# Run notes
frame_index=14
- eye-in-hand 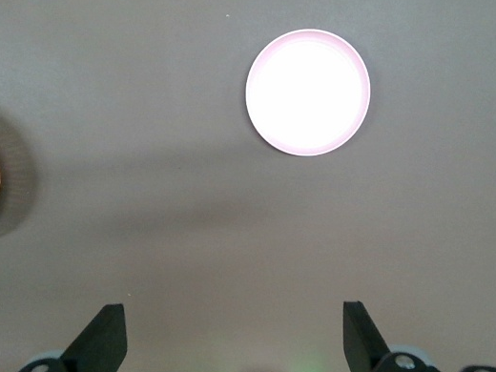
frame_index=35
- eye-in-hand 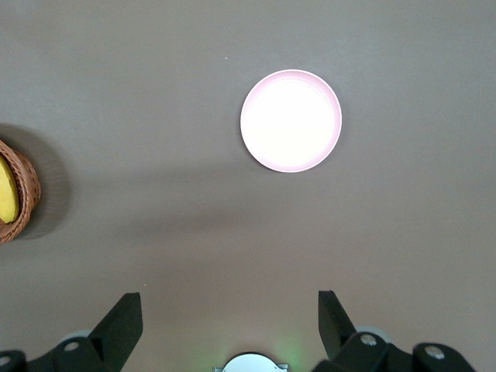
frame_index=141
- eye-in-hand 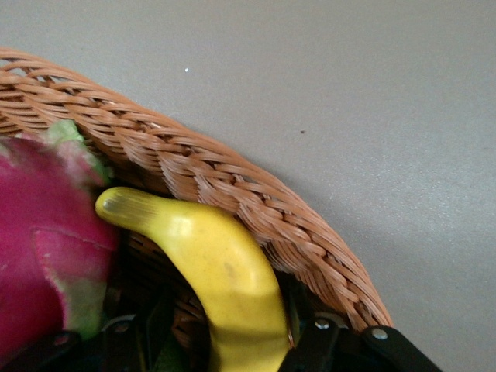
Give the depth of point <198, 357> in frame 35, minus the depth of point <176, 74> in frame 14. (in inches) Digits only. 5.2
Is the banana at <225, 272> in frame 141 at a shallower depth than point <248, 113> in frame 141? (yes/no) Yes.
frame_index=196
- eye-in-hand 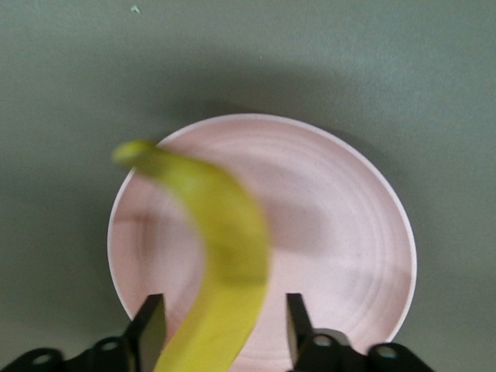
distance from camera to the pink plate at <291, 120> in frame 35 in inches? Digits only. 23.3
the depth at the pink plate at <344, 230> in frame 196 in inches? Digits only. 8.5
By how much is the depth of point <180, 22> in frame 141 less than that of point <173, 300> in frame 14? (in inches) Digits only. 20.0
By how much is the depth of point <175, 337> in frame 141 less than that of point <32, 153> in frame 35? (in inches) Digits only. 18.5
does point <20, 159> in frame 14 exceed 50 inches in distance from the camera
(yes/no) No.
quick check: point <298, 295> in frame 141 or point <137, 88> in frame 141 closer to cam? point <298, 295> in frame 141
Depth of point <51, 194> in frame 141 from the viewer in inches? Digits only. 4.6
